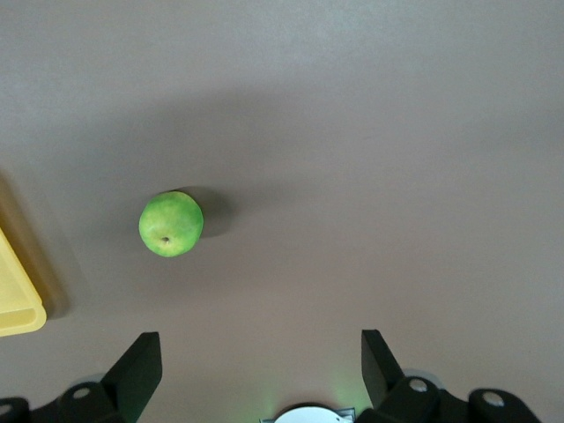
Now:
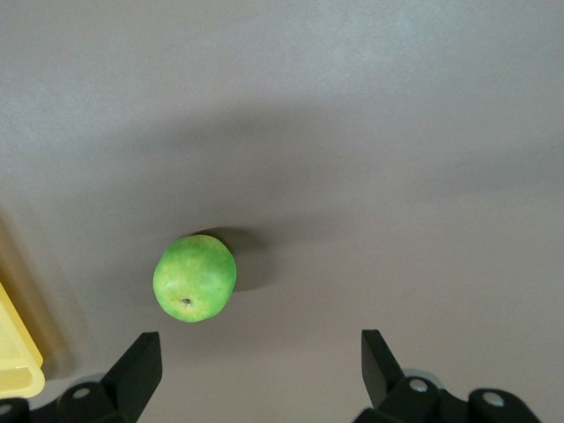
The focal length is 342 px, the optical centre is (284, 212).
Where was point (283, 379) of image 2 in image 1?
[242, 308]
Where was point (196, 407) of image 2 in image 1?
[173, 336]
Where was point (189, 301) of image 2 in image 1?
[168, 239]
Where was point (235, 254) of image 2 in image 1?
[203, 206]
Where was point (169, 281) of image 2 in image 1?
[152, 224]
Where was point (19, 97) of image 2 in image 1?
[24, 81]
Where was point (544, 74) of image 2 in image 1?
[418, 73]
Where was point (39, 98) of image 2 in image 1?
[40, 82]
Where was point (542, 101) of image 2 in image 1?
[419, 92]
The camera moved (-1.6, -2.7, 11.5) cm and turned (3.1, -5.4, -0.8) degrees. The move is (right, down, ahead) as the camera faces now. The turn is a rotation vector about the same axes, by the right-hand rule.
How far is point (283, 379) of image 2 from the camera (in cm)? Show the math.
In image 1: (242, 308)
Lens distortion: small
Corrected for the turn = (242, 308) rotated by (-3.1, 5.4, 0.8) degrees = (273, 327)
Parallax in y = 327 - 379 = -52 px
Pixels from centre = 327 - 212 = 115 px
Depth = (focal length · move down - pixels from centre · move ahead) / parallax = (342 · (-2.7) - 115 · 11.5) / (-52) = (-923.4 - 1322.5) / (-52) = -2245.9 / (-52) = 43.2 cm
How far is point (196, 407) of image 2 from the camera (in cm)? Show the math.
In image 1: (173, 336)
Lens distortion: small
Corrected for the turn = (173, 336) rotated by (-3.1, 5.4, 0.8) degrees = (204, 352)
Parallax in y = 352 - 407 = -55 px
Pixels from centre = 352 - 212 = 140 px
Depth = (focal length · move down - pixels from centre · move ahead) / parallax = (342 · (-2.7) - 140 · 11.5) / (-55) = (-923.4 - 1610) / (-55) = -2533.4 / (-55) = 46.1 cm
